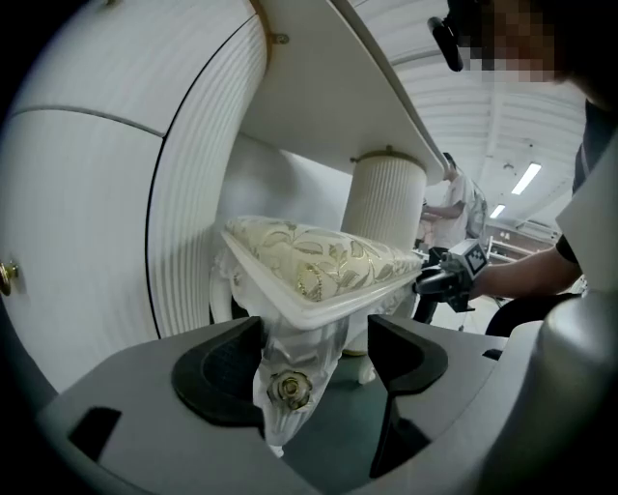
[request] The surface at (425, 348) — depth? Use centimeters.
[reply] around 4.8 centimeters
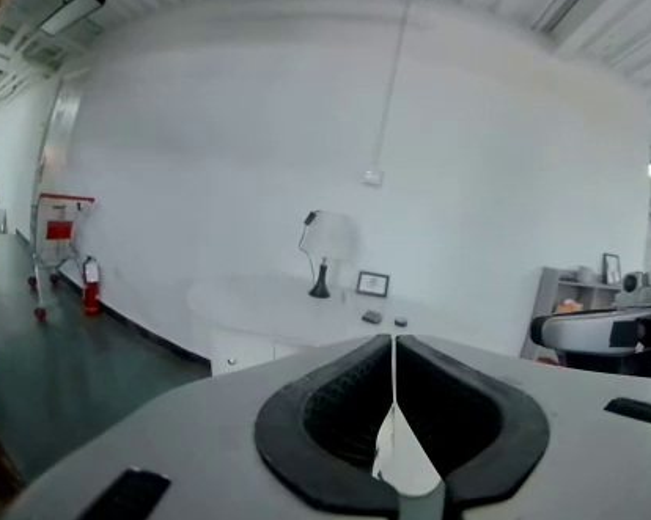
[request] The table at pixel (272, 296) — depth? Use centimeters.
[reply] around 101.3 centimeters
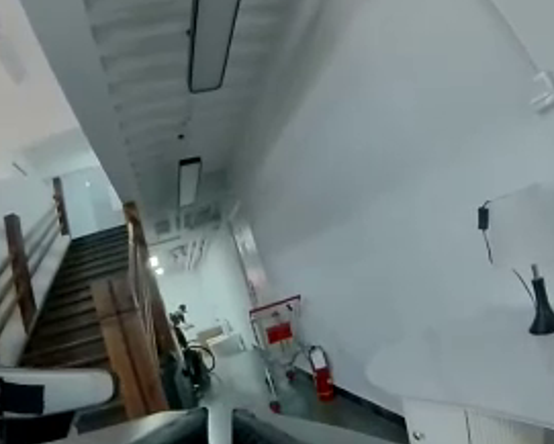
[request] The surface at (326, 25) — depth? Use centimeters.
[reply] around 153.3 centimeters
